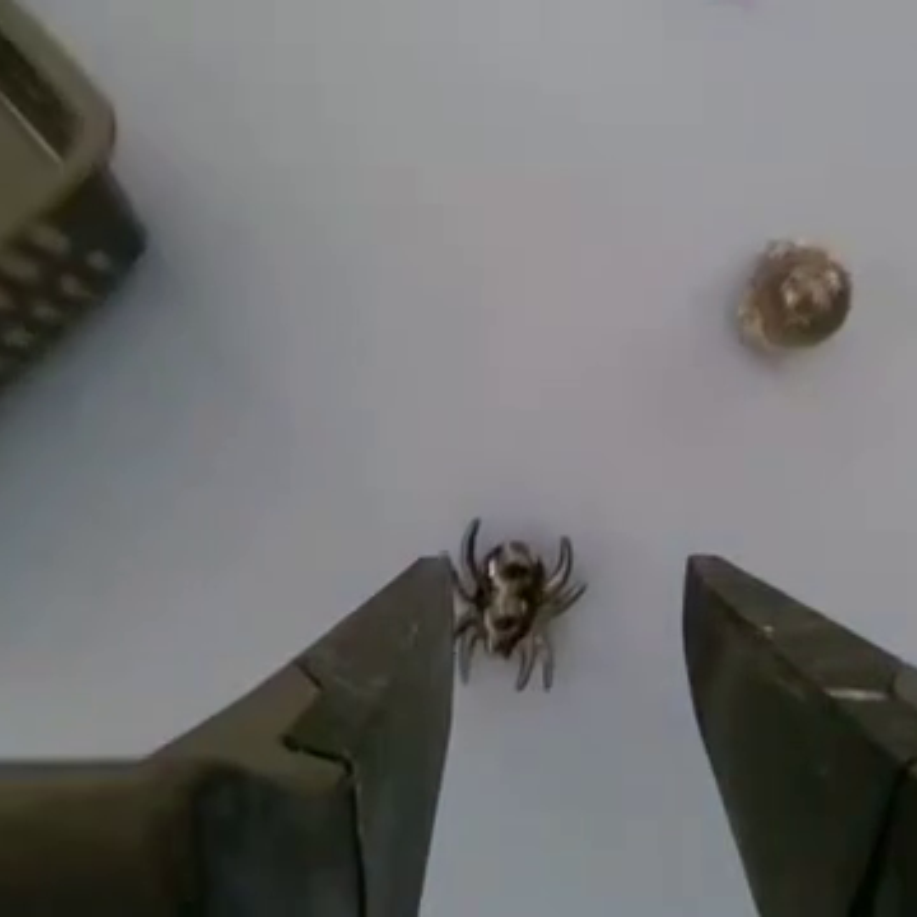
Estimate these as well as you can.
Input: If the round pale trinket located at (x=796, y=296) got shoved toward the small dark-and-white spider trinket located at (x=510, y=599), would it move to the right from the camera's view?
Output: no
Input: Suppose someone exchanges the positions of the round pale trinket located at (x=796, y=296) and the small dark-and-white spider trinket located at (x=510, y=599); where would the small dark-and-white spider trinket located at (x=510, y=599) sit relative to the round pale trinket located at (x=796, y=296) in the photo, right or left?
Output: right
